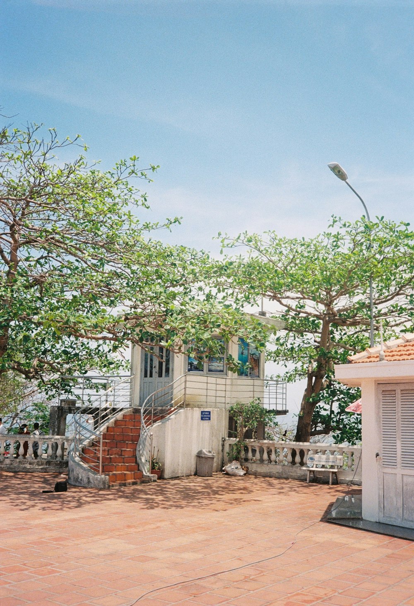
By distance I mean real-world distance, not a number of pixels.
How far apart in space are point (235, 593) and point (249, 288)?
40.3 ft

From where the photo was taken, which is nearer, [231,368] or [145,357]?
[231,368]

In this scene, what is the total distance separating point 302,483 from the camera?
14.6m

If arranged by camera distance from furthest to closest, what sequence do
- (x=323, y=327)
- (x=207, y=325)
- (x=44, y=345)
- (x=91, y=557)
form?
(x=323, y=327), (x=44, y=345), (x=207, y=325), (x=91, y=557)

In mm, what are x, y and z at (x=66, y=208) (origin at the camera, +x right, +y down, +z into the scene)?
(-3359, -2261, 13211)

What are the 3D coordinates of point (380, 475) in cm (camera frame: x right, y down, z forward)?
(295, 293, 938)

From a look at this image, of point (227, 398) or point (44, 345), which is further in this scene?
point (227, 398)

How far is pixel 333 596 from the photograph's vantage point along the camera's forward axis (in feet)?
18.5

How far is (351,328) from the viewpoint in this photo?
64.5ft

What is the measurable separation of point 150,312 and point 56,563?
690 centimetres

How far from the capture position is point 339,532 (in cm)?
875

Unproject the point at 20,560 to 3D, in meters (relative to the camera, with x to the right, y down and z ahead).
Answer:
(-2.24, 3.10, 6.67)

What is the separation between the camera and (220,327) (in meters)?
12.7

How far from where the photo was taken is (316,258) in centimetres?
1683

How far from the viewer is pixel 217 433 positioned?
16828 mm

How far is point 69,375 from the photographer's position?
1631 cm

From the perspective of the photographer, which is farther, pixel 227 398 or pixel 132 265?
pixel 227 398

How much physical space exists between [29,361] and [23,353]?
0.35 metres

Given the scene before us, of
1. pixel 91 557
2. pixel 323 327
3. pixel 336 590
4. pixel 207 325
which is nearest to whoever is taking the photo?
pixel 336 590

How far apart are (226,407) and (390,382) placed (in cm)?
924

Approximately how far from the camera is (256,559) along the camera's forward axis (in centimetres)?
707

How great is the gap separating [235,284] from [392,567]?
11.7 metres

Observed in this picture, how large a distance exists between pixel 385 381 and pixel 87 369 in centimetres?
1011
